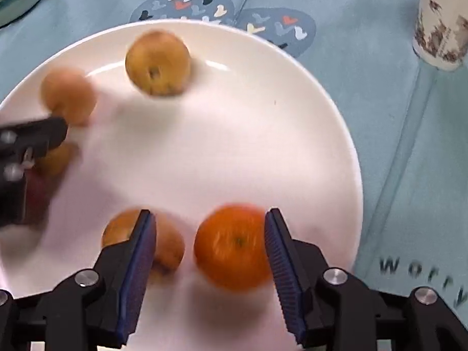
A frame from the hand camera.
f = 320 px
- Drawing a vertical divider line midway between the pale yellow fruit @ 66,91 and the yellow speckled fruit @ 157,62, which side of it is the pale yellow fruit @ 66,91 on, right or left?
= left
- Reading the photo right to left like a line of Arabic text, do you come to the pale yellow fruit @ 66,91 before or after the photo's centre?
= after
